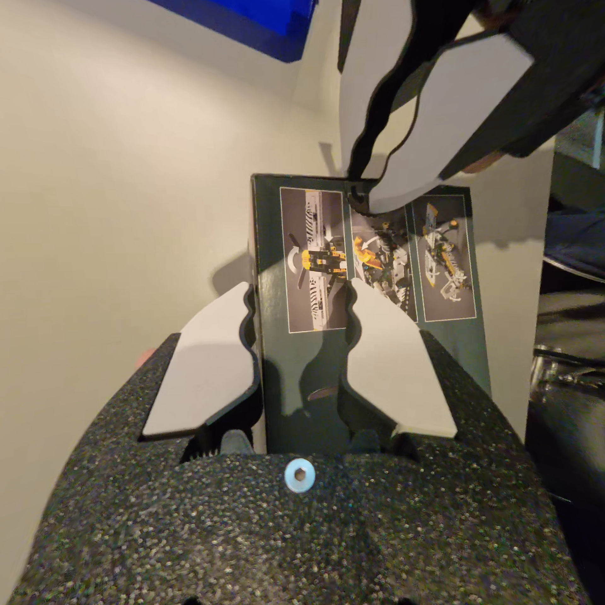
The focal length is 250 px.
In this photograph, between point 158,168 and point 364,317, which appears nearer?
point 364,317

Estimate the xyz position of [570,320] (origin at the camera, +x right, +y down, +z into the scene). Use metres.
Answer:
(0.289, 0.019, 0.274)

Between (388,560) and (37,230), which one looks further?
(37,230)

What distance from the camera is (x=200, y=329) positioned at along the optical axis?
0.093 meters

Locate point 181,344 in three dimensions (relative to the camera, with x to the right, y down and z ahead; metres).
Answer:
(-0.041, 0.014, 0.087)

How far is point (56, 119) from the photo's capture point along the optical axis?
0.195 metres

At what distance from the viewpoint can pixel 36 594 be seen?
0.130ft

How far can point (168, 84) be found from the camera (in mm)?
216

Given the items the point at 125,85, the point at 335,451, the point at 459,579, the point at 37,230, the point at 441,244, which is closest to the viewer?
the point at 459,579

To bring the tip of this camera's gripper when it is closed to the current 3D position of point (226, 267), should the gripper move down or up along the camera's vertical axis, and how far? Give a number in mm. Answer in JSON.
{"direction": "up", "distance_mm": 20}

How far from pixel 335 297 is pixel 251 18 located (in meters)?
0.284

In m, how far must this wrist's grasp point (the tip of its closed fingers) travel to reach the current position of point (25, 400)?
0.211

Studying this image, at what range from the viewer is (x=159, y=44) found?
0.711ft

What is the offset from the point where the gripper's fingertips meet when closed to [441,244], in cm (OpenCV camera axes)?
(8.8, -2.7, 1.5)

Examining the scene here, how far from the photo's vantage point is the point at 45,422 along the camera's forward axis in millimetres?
180

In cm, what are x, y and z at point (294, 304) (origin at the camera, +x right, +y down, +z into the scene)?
(-0.4, 0.1, 13.4)

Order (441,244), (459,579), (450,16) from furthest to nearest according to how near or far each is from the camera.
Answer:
(441,244)
(450,16)
(459,579)

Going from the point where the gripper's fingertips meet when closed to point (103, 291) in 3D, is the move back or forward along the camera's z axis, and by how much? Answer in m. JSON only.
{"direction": "forward", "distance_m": 0.050}

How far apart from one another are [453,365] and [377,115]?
11.6cm

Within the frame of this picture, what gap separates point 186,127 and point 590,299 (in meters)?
0.432

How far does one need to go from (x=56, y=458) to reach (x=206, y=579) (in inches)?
8.83

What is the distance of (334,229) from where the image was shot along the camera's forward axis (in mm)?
144

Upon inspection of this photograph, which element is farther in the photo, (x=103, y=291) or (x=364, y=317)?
(x=103, y=291)

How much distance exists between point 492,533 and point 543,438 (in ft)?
1.067

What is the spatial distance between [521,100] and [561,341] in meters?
0.308

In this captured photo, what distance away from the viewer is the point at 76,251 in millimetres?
192

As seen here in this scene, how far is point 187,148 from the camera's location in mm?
216
